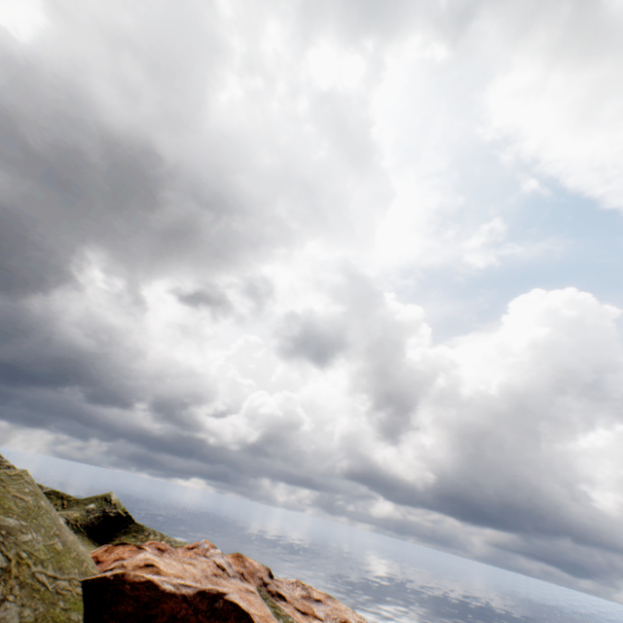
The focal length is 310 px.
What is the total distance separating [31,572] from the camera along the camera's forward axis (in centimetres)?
1811

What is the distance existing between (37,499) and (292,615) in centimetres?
2896

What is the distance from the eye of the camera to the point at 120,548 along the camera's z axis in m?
26.0

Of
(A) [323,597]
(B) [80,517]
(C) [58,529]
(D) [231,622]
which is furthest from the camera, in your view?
(A) [323,597]

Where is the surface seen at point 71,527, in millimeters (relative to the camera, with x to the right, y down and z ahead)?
(-25517, 22929, 33125)

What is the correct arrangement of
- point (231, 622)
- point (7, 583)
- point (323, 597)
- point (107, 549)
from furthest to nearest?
point (323, 597)
point (107, 549)
point (231, 622)
point (7, 583)

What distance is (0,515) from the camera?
19.4 meters

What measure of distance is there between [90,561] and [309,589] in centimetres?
2978

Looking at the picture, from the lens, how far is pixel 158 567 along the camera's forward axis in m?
23.8

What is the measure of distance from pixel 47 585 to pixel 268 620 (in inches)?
637

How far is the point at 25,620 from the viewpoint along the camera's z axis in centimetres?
1611

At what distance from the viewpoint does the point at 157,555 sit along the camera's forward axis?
26781mm

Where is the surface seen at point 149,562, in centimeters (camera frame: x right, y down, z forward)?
(-1236, 1911, 2375)

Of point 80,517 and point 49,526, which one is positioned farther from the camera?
point 80,517

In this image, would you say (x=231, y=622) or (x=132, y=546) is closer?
(x=231, y=622)

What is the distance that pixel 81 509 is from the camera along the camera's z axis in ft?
122

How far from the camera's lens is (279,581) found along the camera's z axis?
39031mm

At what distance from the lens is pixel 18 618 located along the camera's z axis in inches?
627

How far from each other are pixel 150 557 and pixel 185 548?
36.5 ft

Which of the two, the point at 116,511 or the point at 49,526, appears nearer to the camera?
the point at 49,526

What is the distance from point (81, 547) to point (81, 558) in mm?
3020

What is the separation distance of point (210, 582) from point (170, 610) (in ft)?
26.1

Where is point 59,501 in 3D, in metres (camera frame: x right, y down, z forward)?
(-31.81, 24.06, 39.38)
